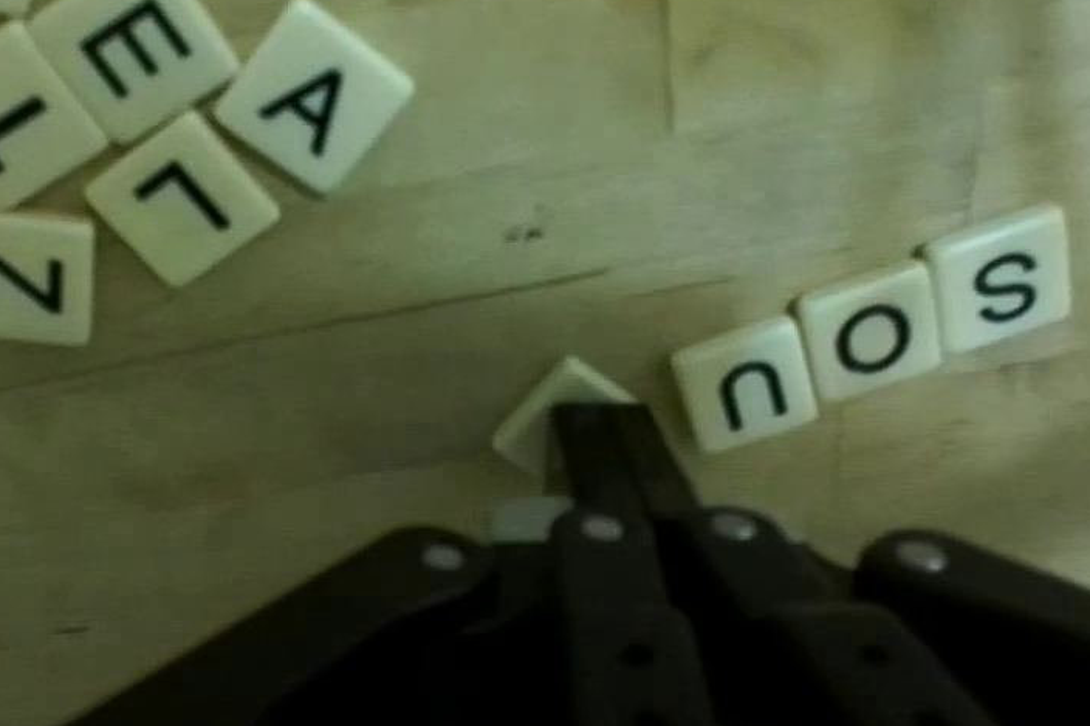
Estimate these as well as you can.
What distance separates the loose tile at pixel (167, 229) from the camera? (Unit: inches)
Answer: Roughly 5.9 inches
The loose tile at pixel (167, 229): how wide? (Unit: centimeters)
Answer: Roughly 1.9 centimeters
